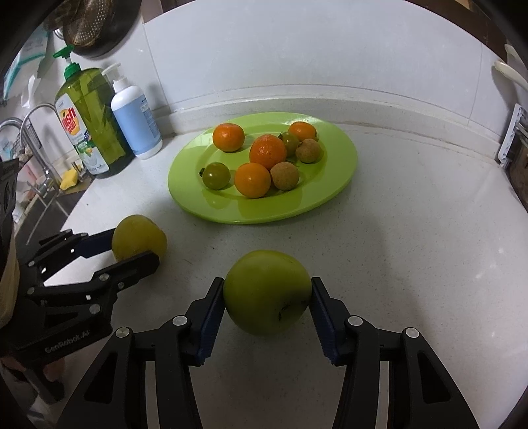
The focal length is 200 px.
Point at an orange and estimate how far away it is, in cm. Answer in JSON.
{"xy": [251, 178], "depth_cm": 17.1}
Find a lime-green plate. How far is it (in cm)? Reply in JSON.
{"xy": [323, 179], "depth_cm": 18.4}
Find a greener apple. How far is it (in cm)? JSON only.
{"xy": [268, 286], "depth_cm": 9.2}
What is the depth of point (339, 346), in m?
0.066
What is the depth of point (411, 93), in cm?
21.6
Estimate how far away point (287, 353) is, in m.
0.112
